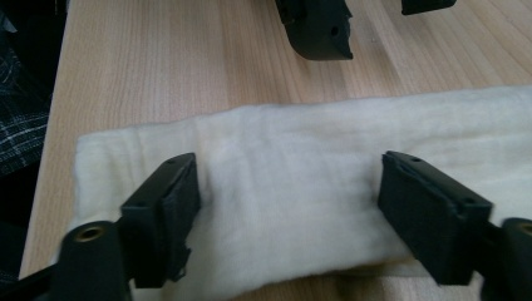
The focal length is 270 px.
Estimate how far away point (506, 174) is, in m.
0.094
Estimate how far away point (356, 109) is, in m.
0.100
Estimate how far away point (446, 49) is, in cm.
13.7
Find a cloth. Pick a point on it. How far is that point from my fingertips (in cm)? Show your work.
Where the fingertips would meet: pixel (287, 166), depth ≈ 11.2 cm
Cloth: pixel (290, 222), depth ≈ 8.2 cm
Ahead = object depth − fingertip depth = 8.2 − 11.2 = -3.0 cm
Right of the fingertips ≈ -0.1 cm
Down from the fingertips ≈ 1.5 cm
Total distance = √(ahead² + right² + down²) = √((-3.0)² + (-0.1)² + 1.5²) = 3.4 cm
